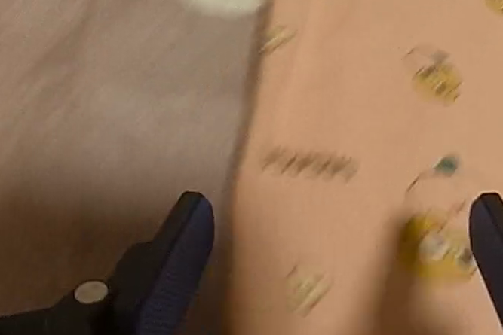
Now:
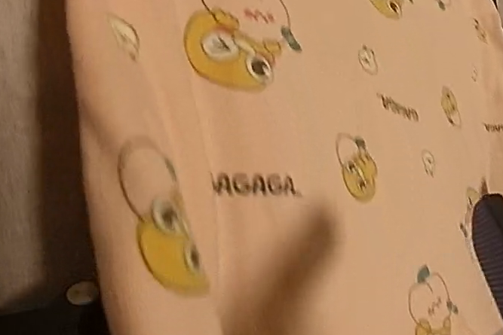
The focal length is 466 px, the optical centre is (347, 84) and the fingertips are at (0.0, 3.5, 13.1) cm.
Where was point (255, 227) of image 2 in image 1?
out of view
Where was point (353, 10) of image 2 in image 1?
out of view
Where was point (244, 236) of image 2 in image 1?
out of view
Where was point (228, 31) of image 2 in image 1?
[435, 235]
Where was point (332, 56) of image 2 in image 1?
out of view
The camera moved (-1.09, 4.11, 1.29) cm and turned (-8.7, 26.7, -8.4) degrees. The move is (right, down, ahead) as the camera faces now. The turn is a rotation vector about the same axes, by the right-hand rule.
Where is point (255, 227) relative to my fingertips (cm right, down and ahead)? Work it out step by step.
In image 1: out of view, so can't triangulate
Estimated depth ≈ 12.0 cm
Right of the camera ≈ -2.5 cm
Down from the camera ≈ 3.9 cm
Offset = (right, down, depth) - fingertips = (-2.5, 3.9, 12.0) - (0.0, 3.5, 13.1) = (-2.5, 0.4, -1.1) cm
Between the fingers? maybe
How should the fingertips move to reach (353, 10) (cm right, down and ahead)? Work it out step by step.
In image 1: out of view, so can't triangulate
Estimated depth ≈ 20.3 cm
Right of the camera = (x - centre x) × depth / focal length = (353 - 347) × 20.3 / 466 = 0.3 cm
Down from the camera = (y - centre y) × depth / focal length = (10 - 84) × 20.3 / 466 = -3.2 cm
Offset = (right, down, depth) - fingertips = (0.3, -3.2, 20.3) - (0.0, 3.5, 13.1) = (0.3, -6.7, 7.2) cm
Between the fingers? no
